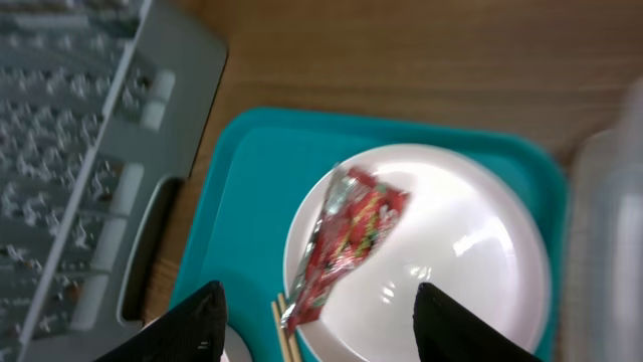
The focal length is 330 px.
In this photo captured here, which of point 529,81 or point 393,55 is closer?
point 529,81

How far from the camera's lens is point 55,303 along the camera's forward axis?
10.48 inches

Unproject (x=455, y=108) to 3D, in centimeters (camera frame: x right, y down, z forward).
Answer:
(11.5, -6.0, 27.4)

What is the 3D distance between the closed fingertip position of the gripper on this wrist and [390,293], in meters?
0.176

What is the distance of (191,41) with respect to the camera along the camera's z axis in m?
0.338

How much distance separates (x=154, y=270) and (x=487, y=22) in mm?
403

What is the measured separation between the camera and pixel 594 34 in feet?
0.816

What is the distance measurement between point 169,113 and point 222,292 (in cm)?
28.4

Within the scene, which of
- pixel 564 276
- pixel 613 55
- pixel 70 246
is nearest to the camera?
pixel 564 276

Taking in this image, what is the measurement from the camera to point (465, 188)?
236mm

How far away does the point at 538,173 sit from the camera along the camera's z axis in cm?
23.5

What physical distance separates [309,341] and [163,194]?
0.702ft

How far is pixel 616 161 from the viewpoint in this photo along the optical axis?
0.142 metres

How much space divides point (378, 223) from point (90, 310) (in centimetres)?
26.7

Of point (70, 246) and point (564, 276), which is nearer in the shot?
point (564, 276)

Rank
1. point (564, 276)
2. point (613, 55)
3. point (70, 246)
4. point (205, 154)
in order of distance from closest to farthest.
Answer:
1. point (564, 276)
2. point (613, 55)
3. point (70, 246)
4. point (205, 154)

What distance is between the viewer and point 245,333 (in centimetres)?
29.2

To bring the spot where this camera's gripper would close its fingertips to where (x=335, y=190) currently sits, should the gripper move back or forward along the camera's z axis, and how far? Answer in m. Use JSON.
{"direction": "forward", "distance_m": 0.167}

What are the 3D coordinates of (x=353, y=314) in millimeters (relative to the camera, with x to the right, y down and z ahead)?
(27, 107, 258)

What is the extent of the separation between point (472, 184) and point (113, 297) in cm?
33.3

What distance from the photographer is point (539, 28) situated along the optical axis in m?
0.264

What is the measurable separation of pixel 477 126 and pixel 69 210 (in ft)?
1.123

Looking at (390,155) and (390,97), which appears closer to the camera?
(390,155)

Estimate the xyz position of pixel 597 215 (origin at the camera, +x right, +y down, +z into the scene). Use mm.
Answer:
(190, 24, 219)

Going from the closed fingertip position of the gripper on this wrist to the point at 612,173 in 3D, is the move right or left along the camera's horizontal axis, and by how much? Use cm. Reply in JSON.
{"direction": "right", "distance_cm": 13.0}

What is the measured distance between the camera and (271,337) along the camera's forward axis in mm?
283

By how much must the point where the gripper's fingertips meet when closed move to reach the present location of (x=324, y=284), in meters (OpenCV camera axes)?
(0.004, 0.044, 0.153)
